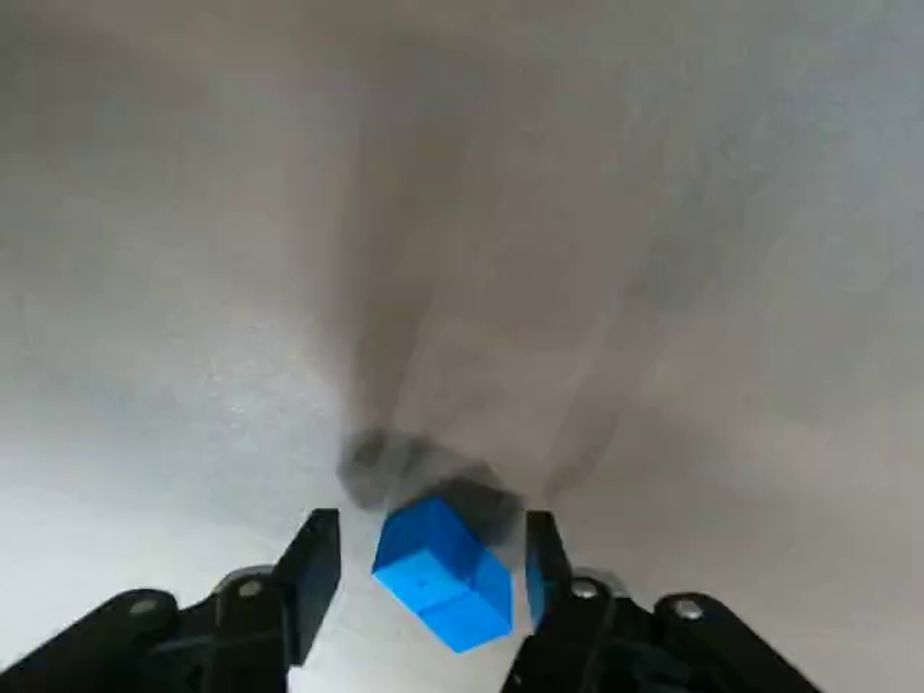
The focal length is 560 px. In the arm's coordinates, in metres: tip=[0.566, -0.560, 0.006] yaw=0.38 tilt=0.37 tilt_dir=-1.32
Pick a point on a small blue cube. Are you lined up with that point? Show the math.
Small blue cube: at (439, 571)
Going straight down, the gripper lands at: (434, 536)
Error right in the image ~ 0.003 m
Error up in the image ~ 0.003 m
Image right, in the arm's axes = (cos(yaw), sin(yaw)) = (cos(0.38), sin(0.38)) = (0.929, 0.371)
Image up, in the arm's axes = (-sin(yaw), cos(yaw)) = (-0.371, 0.929)
Move = error right * image right + error up * image up = 0.003 * (0.929, 0.371) + 0.003 * (-0.371, 0.929) = (0.002, 0.004) m
New position = tip + move = (0.566, -0.560) + (0.002, 0.004) = (0.568, -0.556) m
Distance to move = sqrt(0.002**2 + 0.004**2) = 0.004 m
Lined up (within 0.02 m)? 0.004 < 0.02, so yes
